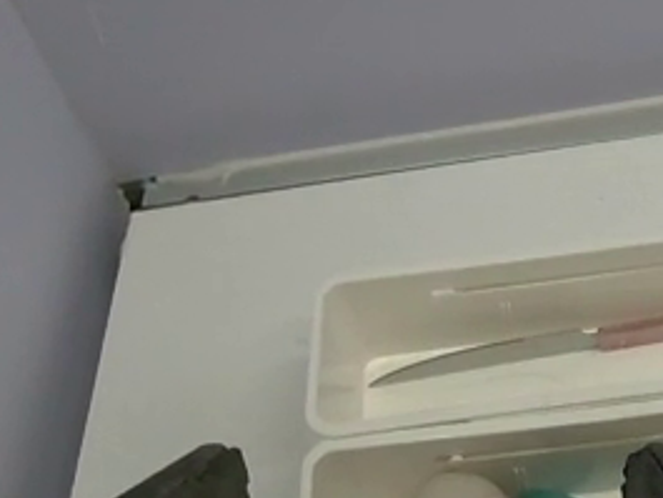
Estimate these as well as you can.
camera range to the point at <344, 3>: 61.5 cm
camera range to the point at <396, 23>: 62.3 cm
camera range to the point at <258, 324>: 56.7 cm
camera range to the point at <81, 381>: 61.6 cm
